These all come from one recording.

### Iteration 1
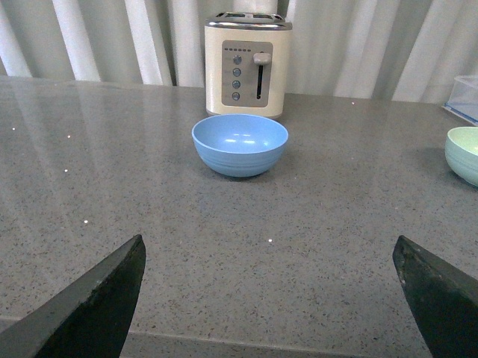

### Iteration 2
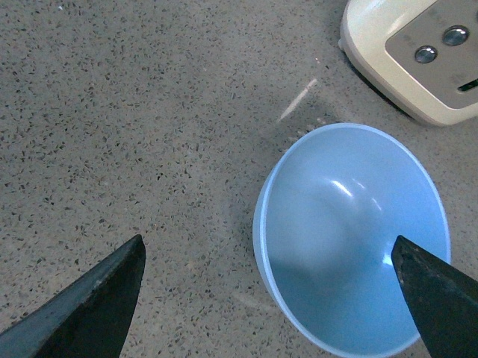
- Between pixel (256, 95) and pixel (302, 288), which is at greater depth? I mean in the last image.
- Pixel (256, 95).
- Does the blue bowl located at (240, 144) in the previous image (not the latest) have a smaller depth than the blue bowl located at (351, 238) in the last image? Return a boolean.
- False
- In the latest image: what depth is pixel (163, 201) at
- 0.195 m.
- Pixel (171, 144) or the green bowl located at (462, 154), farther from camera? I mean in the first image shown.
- Pixel (171, 144).
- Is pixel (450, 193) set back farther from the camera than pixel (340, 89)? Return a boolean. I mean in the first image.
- False
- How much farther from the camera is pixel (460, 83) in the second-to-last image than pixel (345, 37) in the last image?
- 0.473 m.
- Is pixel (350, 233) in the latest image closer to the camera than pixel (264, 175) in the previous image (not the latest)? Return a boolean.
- True
